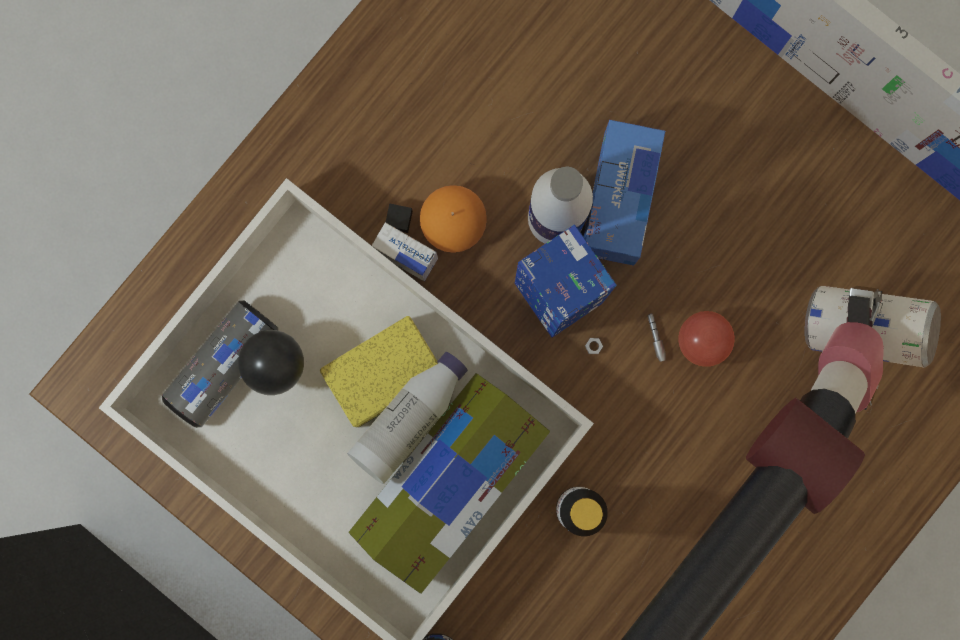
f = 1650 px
[request] how far is the box near (563, 280) from point (489, 503) in real life
(in cm) Just the number.
[reply] 26
[request] checking depth order, point (297, 627) or point (401, 592) nearer the camera?
[reply] point (401, 592)
[request] Would you say the box near (563, 280) lies more than 100 centimetres from where the camera is?
[reply] yep
[request] Looking at this photo, what's the depth of the sponge near (377, 370) in cm? Just the number.
[reply] 170
[request] Point (837, 183) — depth in cm? Just the number.
[reply] 176
[request] the bottle near (559, 203) further from lens than point (122, 481)
[reply] nope
